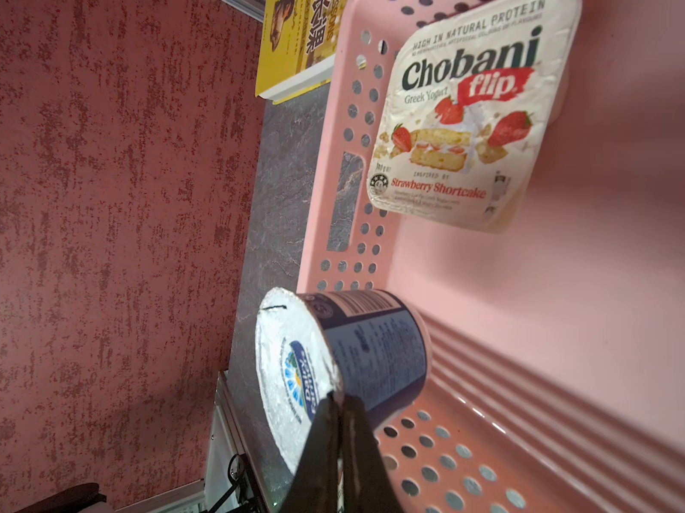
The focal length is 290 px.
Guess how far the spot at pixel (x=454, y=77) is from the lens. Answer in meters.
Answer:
Approx. 0.159 m
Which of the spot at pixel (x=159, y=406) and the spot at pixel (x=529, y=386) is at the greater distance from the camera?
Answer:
The spot at pixel (x=159, y=406)
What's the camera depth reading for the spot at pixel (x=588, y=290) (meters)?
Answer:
Approx. 0.144 m
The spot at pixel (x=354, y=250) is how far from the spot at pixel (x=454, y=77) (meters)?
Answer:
Approx. 0.122 m
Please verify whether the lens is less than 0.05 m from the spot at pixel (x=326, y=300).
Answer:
No
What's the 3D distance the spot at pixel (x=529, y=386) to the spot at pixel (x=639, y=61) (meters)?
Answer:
Approx. 0.157 m
